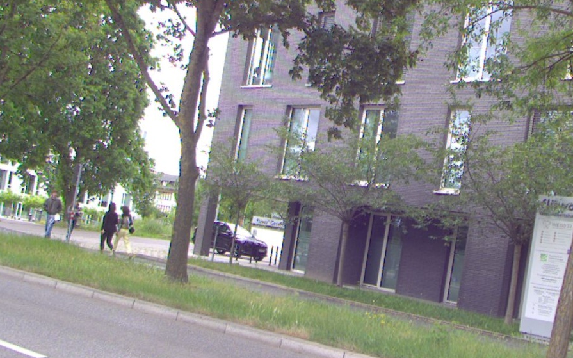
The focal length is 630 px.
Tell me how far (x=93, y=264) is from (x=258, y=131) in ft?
38.8

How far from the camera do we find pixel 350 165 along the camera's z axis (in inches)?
730

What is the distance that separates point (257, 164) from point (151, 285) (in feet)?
32.3

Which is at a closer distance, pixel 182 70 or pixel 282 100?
pixel 182 70

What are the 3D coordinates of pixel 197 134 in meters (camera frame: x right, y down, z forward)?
(-1.81, -0.86, 13.58)

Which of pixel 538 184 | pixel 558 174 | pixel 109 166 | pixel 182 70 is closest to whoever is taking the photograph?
pixel 182 70

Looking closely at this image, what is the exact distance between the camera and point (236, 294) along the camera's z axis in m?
11.8

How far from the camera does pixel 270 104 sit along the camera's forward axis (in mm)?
25361

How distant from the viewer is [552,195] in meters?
13.3

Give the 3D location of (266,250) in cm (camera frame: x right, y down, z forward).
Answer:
(-95, 338, 3088)

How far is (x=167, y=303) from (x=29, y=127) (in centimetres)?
3046

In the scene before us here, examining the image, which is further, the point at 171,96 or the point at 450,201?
the point at 450,201

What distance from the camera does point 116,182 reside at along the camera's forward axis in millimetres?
36692

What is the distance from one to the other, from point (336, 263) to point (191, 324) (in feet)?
42.8

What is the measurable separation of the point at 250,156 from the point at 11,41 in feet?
25.8

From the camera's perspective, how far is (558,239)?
12.9 metres

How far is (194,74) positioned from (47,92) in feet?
32.5

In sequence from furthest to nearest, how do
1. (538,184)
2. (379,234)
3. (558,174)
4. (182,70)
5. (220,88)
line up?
(220,88)
(379,234)
(538,184)
(558,174)
(182,70)

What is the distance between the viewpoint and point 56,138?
35.4 metres

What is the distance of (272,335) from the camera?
8.45 m

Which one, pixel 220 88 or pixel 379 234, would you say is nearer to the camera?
pixel 379 234

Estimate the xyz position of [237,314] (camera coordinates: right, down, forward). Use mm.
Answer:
(-725, 1966, 9562)

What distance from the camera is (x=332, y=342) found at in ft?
26.6
